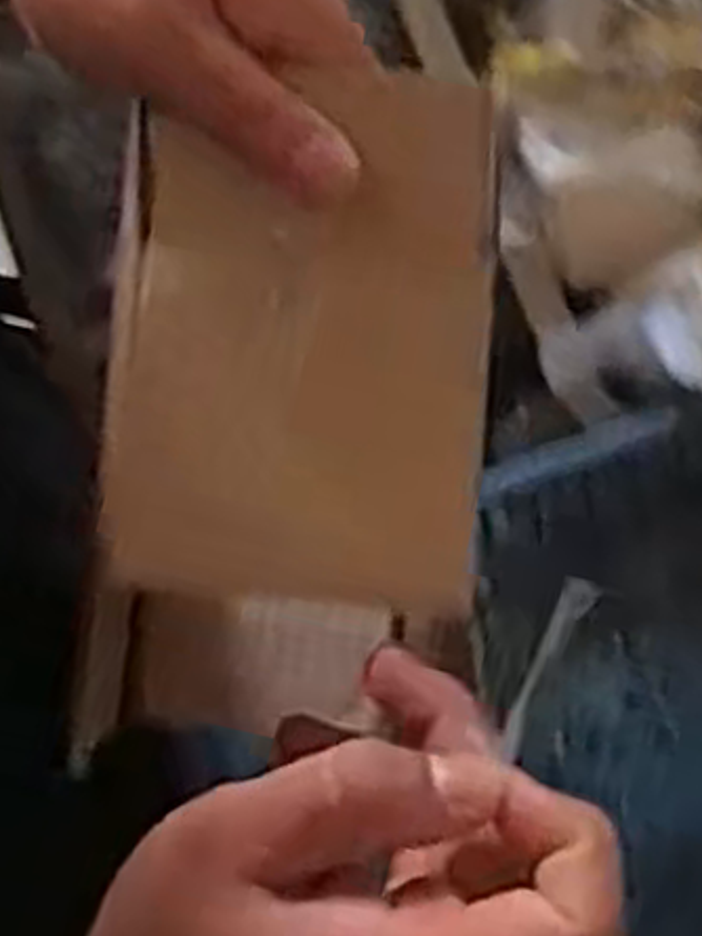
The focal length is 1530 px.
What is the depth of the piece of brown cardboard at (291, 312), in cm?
34.5
